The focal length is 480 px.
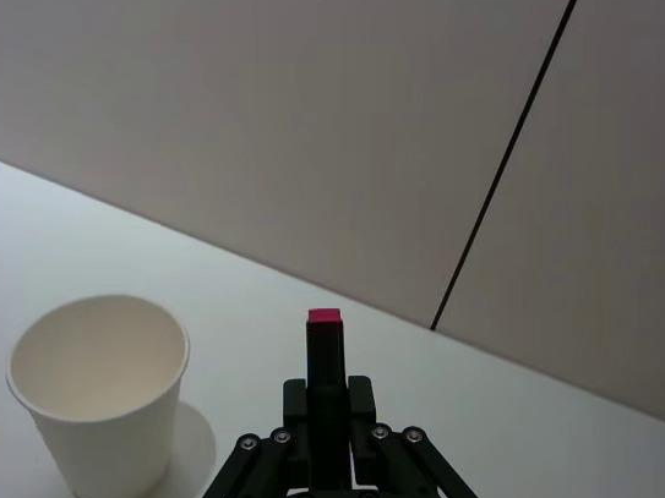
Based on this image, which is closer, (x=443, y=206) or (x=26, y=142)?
(x=443, y=206)

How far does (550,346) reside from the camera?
18.49 inches

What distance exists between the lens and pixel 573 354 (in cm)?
46.6

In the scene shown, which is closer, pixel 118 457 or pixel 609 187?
pixel 118 457

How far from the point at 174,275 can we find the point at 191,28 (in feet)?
0.785

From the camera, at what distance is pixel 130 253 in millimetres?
497

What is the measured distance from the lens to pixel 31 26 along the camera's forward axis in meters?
0.491

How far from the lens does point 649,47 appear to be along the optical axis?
0.339m

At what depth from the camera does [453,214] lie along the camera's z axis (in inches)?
17.40

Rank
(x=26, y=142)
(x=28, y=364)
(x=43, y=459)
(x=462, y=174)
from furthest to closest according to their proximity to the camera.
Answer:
(x=26, y=142) > (x=462, y=174) > (x=43, y=459) > (x=28, y=364)

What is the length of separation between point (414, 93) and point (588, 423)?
0.330m

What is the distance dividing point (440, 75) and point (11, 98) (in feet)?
1.591

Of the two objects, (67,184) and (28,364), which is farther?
(67,184)

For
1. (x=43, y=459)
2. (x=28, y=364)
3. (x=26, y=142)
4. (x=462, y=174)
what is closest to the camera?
(x=28, y=364)

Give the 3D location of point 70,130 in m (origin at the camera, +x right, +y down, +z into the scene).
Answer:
(-0.301, -0.136, 0.540)

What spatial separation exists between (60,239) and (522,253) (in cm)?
46.3

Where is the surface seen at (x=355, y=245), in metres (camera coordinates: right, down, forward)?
(0.023, -0.004, 0.492)

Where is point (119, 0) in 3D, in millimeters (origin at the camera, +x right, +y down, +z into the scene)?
(-205, -239, 453)

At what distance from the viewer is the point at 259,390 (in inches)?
15.87

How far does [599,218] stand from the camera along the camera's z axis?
0.401 metres

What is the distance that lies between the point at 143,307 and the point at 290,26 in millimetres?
275

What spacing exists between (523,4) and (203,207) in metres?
0.360

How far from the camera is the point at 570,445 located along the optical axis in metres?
0.411
